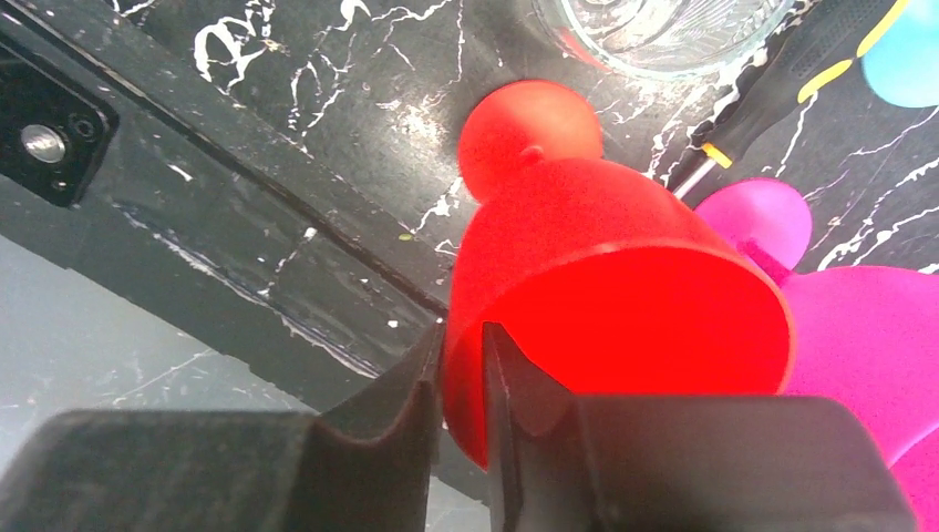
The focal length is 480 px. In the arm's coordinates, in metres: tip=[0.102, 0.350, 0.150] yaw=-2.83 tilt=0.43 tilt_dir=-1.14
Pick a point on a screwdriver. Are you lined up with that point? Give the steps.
Screwdriver: at (846, 24)
Spot straight below the gripper: (466, 198)
Error right in the image ≈ 0.167 m
Error up in the image ≈ 0.087 m
Image right, in the arm's axes = (cos(yaw), sin(yaw)) = (cos(-2.83), sin(-2.83)) = (-0.952, -0.307)
Image up, in the arm's axes = (-sin(yaw), cos(yaw)) = (0.307, -0.952)
Move = error right × image right + error up × image up = 0.167 × (-0.952, -0.307) + 0.087 × (0.307, -0.952) = (-0.132, -0.134) m
Target = tip + move = (0.102, 0.350) + (-0.132, -0.134) = (-0.030, 0.216) m
Distance to move = √((-0.132)² + (-0.134)²) = 0.188 m
Lined up (within 0.02 m)? 0.188 ≥ 0.02, so no
